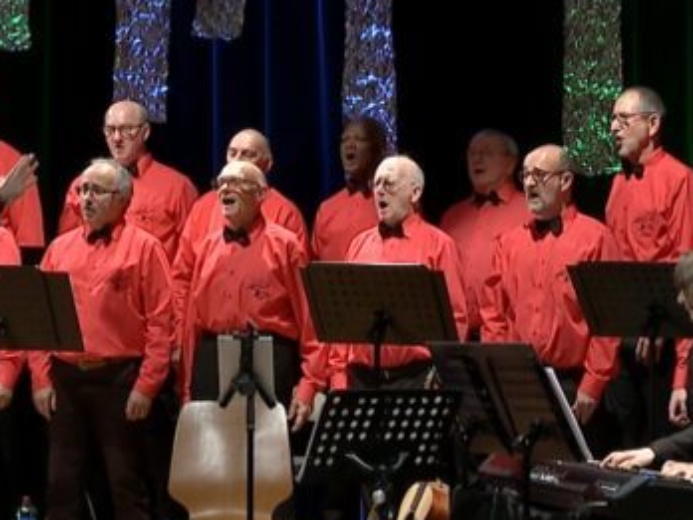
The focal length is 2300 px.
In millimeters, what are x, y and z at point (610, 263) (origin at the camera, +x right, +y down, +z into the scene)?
(918, 13, 7971)

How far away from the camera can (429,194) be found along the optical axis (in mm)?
11310

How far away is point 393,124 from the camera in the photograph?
10799 millimetres

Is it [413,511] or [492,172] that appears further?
[492,172]

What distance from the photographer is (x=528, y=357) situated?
7.03 metres

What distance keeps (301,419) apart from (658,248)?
168 cm

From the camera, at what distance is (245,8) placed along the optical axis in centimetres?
1119

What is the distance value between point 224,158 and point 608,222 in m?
2.19

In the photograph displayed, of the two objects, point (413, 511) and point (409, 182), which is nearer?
point (413, 511)

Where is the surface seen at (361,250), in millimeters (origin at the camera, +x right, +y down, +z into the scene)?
(64, -42, 9777)

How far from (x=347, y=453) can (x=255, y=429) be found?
1214 millimetres

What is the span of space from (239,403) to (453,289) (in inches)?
55.3

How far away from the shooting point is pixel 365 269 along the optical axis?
7.94 meters

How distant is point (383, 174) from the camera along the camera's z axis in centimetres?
959

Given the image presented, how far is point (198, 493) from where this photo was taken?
332 inches

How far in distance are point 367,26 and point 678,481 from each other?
4.45 meters

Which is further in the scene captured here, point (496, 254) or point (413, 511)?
point (496, 254)

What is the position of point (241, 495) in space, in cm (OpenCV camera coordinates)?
(-38, 85, 839)

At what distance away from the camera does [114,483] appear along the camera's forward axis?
9.41 m

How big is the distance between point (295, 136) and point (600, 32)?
1.67 metres

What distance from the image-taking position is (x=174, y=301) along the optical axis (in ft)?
32.2
